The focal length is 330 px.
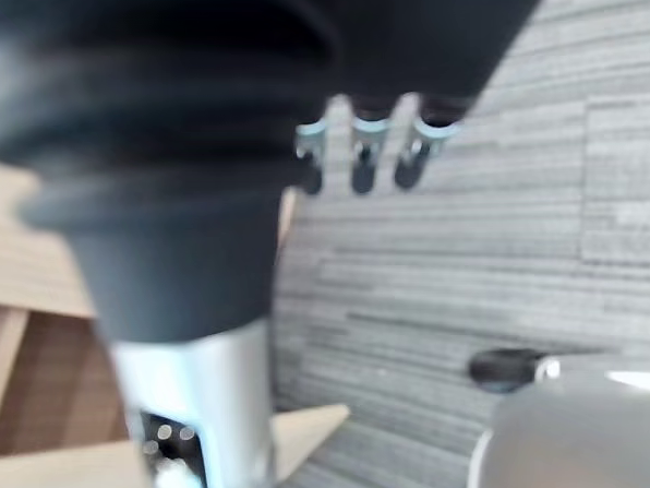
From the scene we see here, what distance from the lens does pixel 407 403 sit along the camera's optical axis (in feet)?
1.905

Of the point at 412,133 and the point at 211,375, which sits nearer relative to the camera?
the point at 211,375

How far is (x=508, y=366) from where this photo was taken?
0.515 metres

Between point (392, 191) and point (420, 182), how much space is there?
0.062 meters

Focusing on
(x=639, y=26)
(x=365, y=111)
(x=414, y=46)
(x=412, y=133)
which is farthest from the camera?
(x=639, y=26)

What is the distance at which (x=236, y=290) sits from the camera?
0.062 metres

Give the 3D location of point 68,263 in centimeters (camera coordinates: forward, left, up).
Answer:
(41.3, 33.0, -2.5)

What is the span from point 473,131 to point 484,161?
7.4 cm

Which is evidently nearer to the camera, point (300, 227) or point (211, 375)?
point (211, 375)

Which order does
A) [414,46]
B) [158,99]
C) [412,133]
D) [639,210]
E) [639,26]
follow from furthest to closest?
[639,26], [639,210], [412,133], [414,46], [158,99]

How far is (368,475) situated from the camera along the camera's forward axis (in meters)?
0.567

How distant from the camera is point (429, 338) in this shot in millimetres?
602

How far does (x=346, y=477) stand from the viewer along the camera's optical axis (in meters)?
0.583

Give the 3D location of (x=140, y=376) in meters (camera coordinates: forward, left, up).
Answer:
(0.062, 0.036, -0.026)

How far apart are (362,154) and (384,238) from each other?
0.552 metres

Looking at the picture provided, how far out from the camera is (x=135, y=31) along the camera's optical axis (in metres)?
0.041

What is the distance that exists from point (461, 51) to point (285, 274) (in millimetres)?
748

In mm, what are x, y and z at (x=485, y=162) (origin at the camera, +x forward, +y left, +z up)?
(664, -315, 160)

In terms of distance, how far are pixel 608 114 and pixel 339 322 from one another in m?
0.616

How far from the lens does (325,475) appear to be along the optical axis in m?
0.600

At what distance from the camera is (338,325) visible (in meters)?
0.692

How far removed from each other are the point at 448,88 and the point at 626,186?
64.8 centimetres
